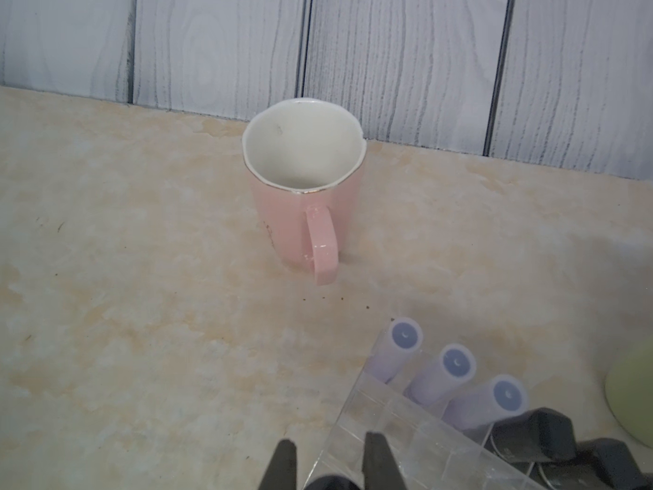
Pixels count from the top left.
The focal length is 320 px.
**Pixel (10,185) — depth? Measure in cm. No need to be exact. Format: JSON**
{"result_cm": 33}

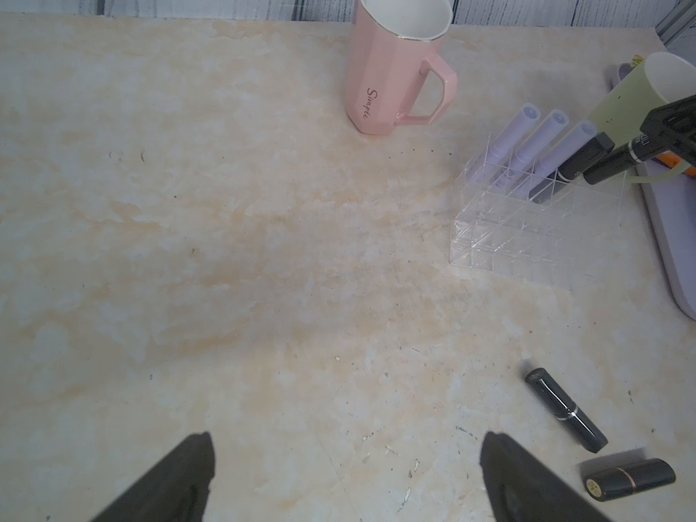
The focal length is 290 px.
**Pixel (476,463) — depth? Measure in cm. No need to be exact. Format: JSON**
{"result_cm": 24}

